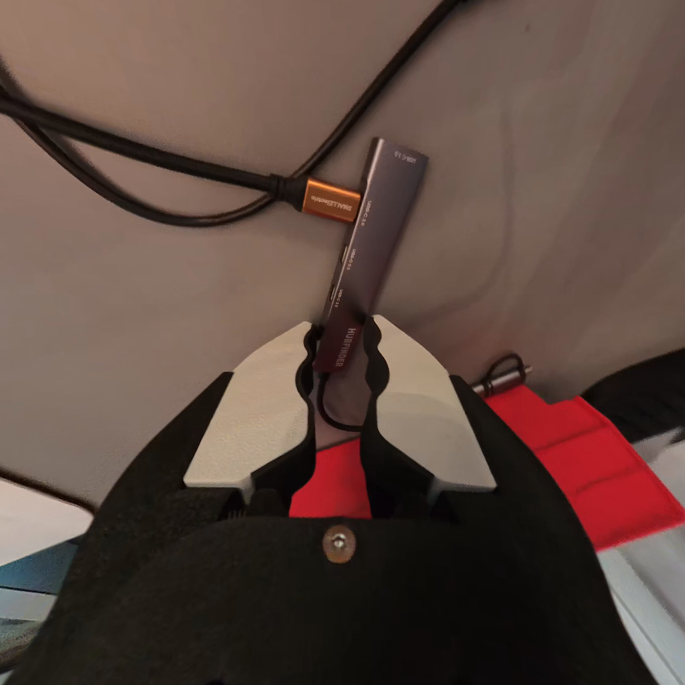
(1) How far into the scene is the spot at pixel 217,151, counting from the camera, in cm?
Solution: ~9.5 centimeters.
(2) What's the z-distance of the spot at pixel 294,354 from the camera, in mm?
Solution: ~102 millimeters.
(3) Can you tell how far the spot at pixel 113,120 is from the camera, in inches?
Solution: ~3.4 inches.
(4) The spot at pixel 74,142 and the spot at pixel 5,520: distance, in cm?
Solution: ~23.5 centimeters.
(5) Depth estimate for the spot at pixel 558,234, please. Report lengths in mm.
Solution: ~144 millimeters.
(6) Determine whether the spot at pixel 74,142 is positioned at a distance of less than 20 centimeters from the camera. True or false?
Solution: True.
